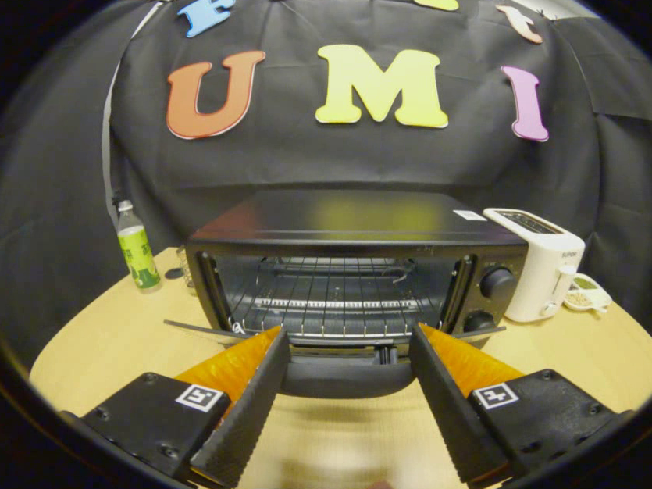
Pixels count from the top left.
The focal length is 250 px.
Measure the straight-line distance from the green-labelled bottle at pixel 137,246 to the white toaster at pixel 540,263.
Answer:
Best guess: 65.9 centimeters.
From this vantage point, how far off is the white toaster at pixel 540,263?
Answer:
About 25.1 centimeters from the camera.
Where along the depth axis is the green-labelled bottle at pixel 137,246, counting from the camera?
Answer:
The green-labelled bottle at pixel 137,246 sits about 36.8 centimeters away.
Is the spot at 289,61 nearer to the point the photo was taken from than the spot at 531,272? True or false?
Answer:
False.
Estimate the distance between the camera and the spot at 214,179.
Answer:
I'd estimate 58.0 centimeters.
